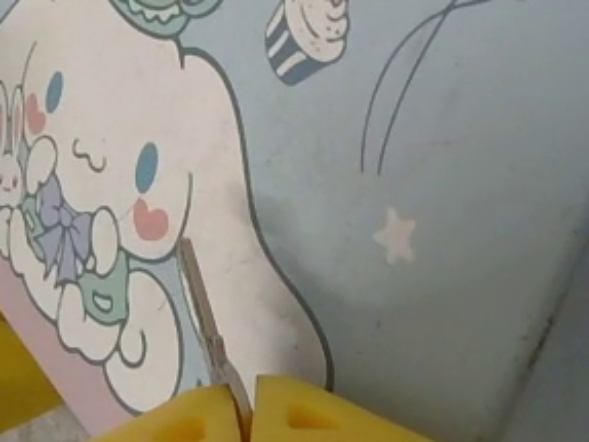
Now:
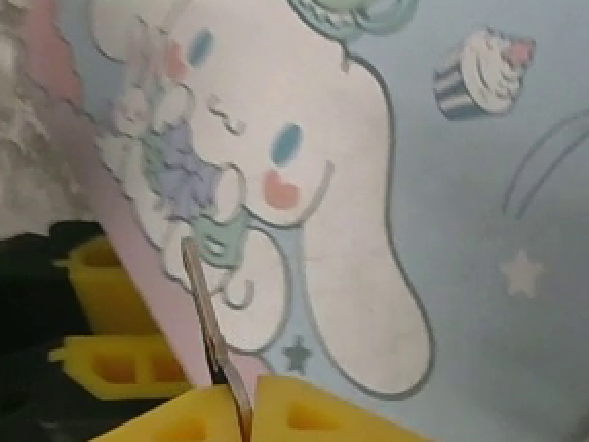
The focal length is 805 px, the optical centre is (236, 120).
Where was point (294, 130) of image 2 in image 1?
moved
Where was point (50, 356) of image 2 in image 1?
moved
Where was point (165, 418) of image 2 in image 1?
on the gripper
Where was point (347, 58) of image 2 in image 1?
moved
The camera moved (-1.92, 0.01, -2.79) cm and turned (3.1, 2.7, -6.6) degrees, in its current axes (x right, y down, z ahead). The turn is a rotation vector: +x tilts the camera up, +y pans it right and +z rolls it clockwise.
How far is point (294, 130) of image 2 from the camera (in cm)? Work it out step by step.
Match in image 1: it moved, so can't triangulate
Depth by eye ≈ 14.5 cm
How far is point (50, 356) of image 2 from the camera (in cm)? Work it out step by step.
Match in image 1: it moved, so can't triangulate
Depth by eye ≈ 18.3 cm
